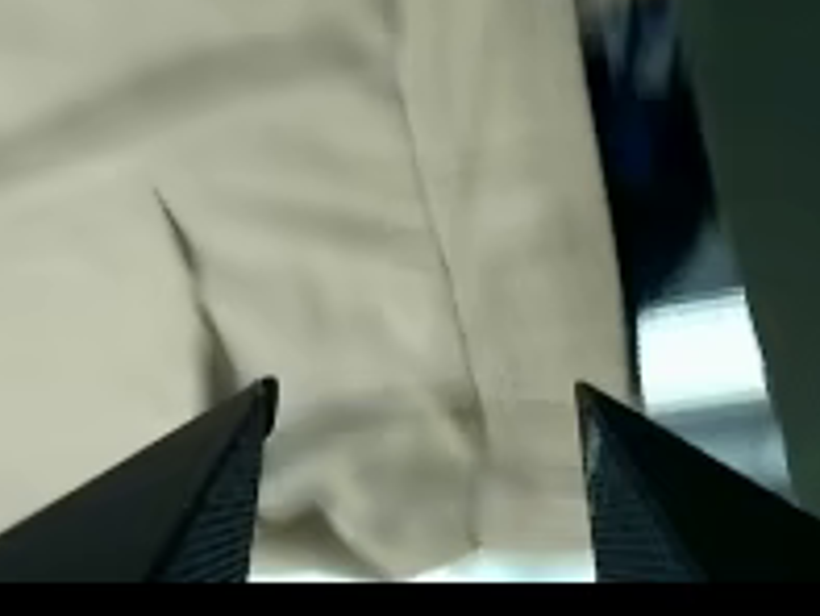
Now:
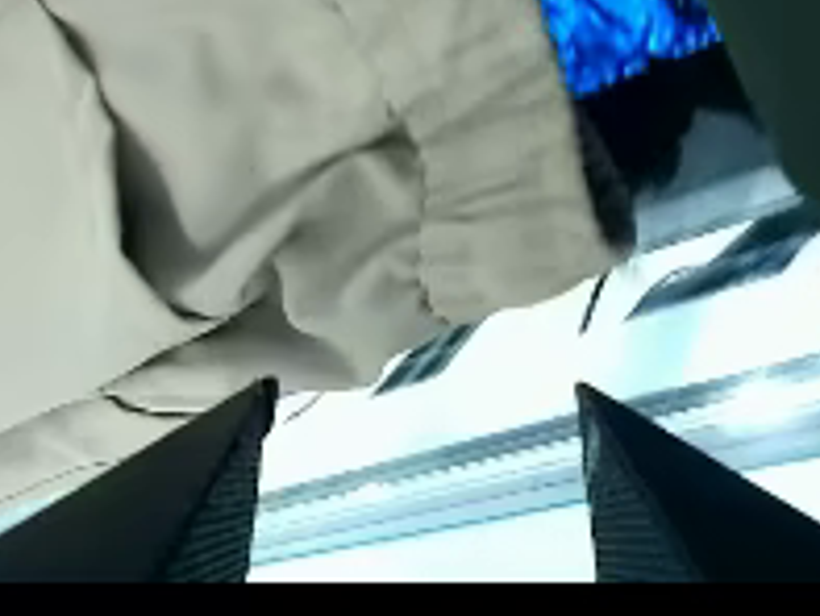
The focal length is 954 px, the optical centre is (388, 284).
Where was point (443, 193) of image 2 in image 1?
[500, 452]
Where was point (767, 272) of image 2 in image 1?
hidden
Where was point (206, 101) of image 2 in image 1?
[301, 332]
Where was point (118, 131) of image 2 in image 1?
[212, 336]
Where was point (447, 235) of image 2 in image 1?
[499, 484]
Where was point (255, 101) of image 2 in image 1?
[346, 342]
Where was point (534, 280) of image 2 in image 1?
[564, 533]
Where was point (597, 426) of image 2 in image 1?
on the gripper
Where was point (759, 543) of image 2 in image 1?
on the gripper
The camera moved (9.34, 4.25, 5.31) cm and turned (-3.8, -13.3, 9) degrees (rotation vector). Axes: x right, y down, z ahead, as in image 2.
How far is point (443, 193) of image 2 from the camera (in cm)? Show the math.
Match in image 1: (500, 452)
Lens distortion: small
Without the rotation = (500, 452) rotated by (3.8, 13.3, -9) degrees = (754, 357)
Parallax in x = 754 - 443 = 311 px
Pixels from centre = 754 - 388 = 366 px
Depth = (focal length * move right - pixels from centre * move ahead) / parallax = (954 * 9.34 - 366 * 5.31) / 311 = (8910.36 - 1943.46) / 311 = 6966.9 / 311 = 22.4 cm
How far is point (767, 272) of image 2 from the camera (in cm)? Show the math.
Match in image 1: hidden, so can't triangulate
Depth: about 25.7 cm
